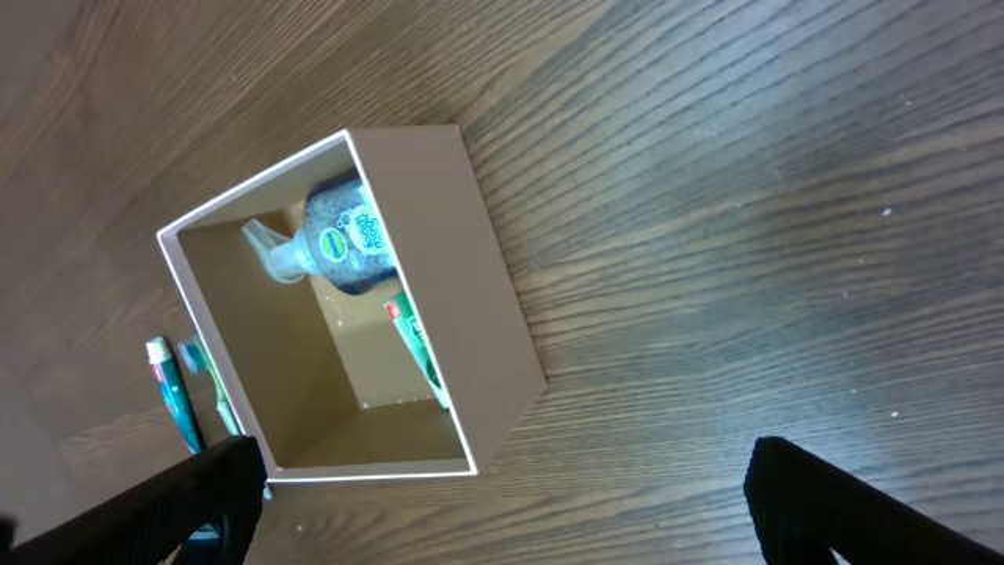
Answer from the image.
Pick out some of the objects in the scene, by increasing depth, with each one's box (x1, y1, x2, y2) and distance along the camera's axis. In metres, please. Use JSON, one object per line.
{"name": "soap pump bottle", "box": [242, 179, 397, 295], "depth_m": 0.339}
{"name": "green toothpaste tube", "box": [384, 292, 450, 410], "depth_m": 0.357}
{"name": "beige box", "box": [157, 126, 546, 482], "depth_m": 0.419}
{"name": "toothbrush", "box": [179, 334, 273, 499], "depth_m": 0.524}

